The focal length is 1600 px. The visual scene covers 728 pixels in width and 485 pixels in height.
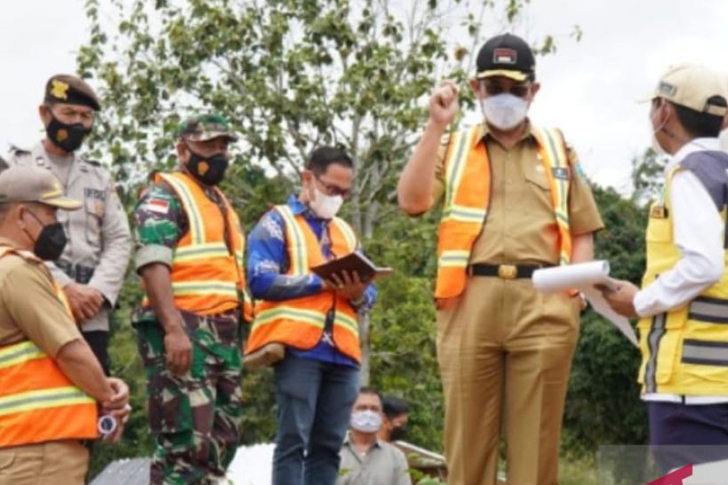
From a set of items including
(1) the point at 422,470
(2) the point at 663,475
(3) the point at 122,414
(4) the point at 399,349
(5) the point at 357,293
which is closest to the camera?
(2) the point at 663,475

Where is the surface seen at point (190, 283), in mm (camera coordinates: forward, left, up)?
(8491, 920, -219)

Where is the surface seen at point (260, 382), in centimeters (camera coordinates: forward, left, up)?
(2795, 182, -244)

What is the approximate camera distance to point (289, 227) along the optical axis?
30.3 ft

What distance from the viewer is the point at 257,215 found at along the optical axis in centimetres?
2385

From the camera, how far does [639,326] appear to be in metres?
6.68

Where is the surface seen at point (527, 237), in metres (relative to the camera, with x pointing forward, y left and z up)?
(7.51, -0.77, 0.02)

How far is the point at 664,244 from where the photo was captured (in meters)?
6.59

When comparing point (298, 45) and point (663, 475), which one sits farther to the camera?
point (298, 45)

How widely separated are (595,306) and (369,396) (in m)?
5.23

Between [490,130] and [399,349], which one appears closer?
[490,130]

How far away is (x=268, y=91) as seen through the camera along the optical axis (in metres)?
24.2

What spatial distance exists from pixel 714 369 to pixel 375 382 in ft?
58.1

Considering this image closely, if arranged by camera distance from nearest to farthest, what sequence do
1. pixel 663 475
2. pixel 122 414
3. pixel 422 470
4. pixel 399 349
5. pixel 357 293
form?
1. pixel 663 475
2. pixel 122 414
3. pixel 357 293
4. pixel 422 470
5. pixel 399 349

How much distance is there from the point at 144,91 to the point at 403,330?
18.0 feet

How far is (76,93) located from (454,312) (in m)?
2.45

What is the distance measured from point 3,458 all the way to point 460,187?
2.44 meters

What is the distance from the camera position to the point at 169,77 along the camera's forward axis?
24698 millimetres

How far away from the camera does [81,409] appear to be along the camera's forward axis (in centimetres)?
685

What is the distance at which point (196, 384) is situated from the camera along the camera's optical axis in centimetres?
837

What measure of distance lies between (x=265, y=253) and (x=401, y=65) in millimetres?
16025

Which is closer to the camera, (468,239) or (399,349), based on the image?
(468,239)

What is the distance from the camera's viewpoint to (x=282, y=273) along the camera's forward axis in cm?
912
